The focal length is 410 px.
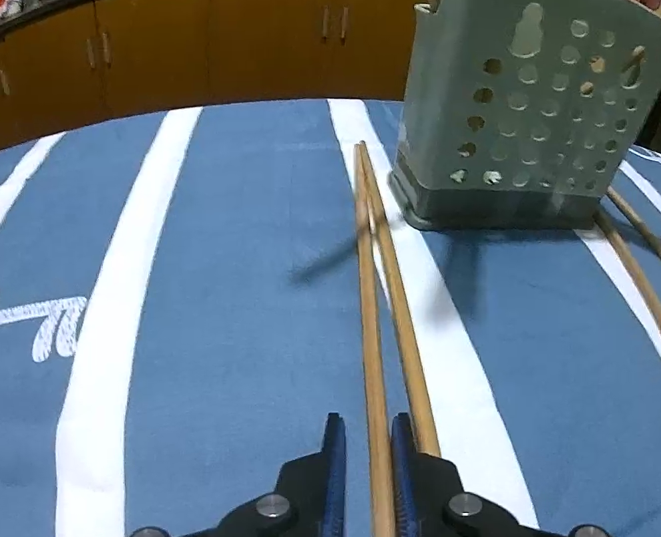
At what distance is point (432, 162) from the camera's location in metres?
0.186

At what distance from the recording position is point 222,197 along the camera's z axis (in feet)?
0.728

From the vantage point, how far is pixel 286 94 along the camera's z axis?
131.9cm

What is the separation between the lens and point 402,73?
1.300 m

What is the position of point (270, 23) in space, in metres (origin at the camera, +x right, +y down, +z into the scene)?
(-0.205, -0.782, 1.129)

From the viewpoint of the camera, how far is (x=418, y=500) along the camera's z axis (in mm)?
74

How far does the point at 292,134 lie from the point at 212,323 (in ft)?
0.559

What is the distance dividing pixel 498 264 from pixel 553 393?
7.4 cm

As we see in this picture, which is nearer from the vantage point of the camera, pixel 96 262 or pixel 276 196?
pixel 96 262

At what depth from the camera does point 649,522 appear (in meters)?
0.094

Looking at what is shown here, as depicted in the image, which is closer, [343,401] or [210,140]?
[343,401]

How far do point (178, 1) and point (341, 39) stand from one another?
1.776 ft

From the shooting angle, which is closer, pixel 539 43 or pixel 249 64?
pixel 539 43

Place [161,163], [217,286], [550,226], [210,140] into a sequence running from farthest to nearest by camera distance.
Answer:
[210,140] > [161,163] > [550,226] > [217,286]

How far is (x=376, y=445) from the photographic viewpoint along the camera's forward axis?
0.123 meters

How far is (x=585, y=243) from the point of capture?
0.213m

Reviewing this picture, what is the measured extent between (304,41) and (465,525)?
4.526ft

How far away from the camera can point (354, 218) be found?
211 millimetres

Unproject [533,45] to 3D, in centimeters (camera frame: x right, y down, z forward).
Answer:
(8.1, -9.8, 14.0)

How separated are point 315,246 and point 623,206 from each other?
0.778 ft

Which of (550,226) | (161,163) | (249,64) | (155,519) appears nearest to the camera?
(155,519)

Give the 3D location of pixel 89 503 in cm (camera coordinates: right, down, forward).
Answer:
(-8.2, 7.3, 10.1)

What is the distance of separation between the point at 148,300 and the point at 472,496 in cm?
14.8
